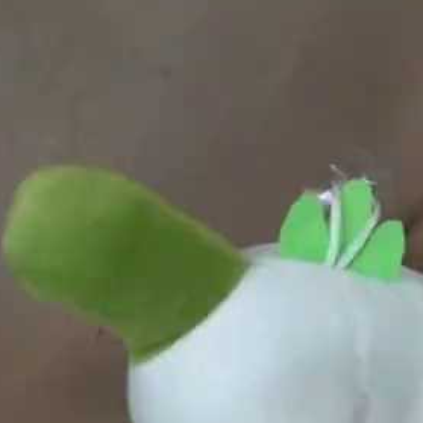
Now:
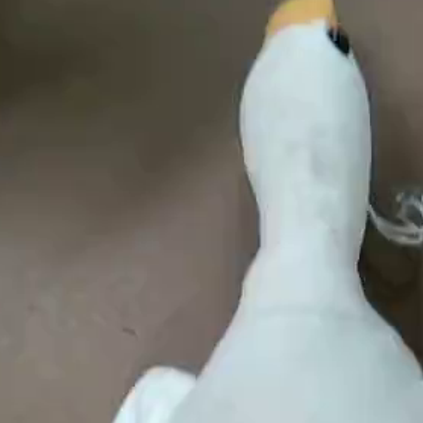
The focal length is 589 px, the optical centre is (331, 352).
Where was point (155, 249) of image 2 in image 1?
out of view
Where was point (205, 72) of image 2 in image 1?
out of view
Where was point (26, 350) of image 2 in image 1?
out of view
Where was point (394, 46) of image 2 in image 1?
out of view
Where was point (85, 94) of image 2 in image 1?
out of view
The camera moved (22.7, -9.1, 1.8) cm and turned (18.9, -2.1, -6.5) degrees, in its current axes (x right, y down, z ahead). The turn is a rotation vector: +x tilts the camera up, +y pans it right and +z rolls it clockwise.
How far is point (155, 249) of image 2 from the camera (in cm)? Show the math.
Same point in image 1: out of view, so can't triangulate
Estimated depth ≈ 24.4 cm
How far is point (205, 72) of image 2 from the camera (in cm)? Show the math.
Same point in image 1: out of view, so can't triangulate
Estimated depth ≈ 24.9 cm
